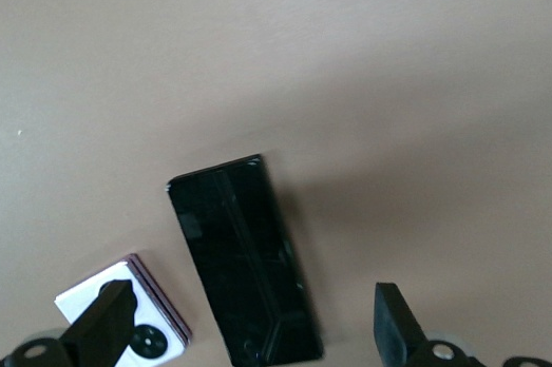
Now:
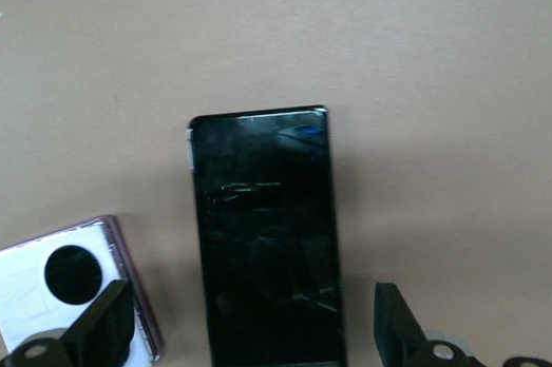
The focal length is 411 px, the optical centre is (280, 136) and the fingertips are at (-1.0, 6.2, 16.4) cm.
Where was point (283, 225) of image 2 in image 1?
[250, 245]
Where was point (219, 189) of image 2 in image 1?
[198, 228]
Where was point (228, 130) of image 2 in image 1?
[194, 186]
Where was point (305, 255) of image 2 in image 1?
[269, 263]
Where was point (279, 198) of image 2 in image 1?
[242, 228]
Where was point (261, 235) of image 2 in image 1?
[236, 254]
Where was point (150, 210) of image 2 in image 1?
[160, 246]
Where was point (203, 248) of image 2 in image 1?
[198, 268]
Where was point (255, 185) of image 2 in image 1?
[223, 221]
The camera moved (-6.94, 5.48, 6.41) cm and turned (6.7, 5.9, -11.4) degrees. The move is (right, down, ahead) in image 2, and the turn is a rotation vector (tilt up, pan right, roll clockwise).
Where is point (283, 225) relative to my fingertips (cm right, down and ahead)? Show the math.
Same point in image 1: (250, 245)
Lens distortion: small
Without the rotation = (250, 245) rotated by (-6.7, -5.9, 11.4) degrees = (178, 287)
Parallax in x = 178 − 283 = -105 px
Pixels from centre = 178 − 280 = -102 px
Depth = (focal length × move right − pixels from centre × move ahead) / parallax = (411 × (-6.94) − (-102) × 6.41) / (-105) = (-2852.34 − (-653.82)) / (-105) = -2198.52 / (-105) = 20.9 cm
Right of the camera = (x − centre x) × depth / focal length = (283 − 280) × 20.9 / 411 = 0.2 cm
Down from the camera = (y − centre y) × depth / focal length = (225 − 136) × 20.9 / 411 = 4.5 cm
Offset = (right, down, depth) − fingertips = (0.2, 4.5, 20.9) − (-1.0, 6.2, 16.4) = (1.2, -1.7, 4.5) cm
Between the fingers? no
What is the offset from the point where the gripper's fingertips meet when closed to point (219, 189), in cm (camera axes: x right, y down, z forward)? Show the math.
Same point in image 1: (198, 228)
Lens distortion: small
Without the rotation = (198, 228) rotated by (-6.7, -5.9, 11.4) degrees = (127, 259)
Parallax in x = 127 − 219 = -92 px
Pixels from centre = 127 − 280 = -153 px
Depth = (focal length × move right − pixels from centre × move ahead) / parallax = (411 × (-6.94) − (-153) × 6.41) / (-92) = (-2852.34 − (-980.73)) / (-92) = -1871.61 / (-92) = 20.3 cm
Right of the camera = (x − centre x) × depth / focal length = (219 − 280) × 20.3 / 411 = -3.0 cm
Down from the camera = (y − centre y) × depth / focal length = (189 − 136) × 20.3 / 411 = 2.6 cm
Offset = (right, down, depth) − fingertips = (-3.0, 2.6, 20.3) − (-1.0, 6.2, 16.4) = (-2.0, -3.6, 3.9) cm
Between the fingers? no
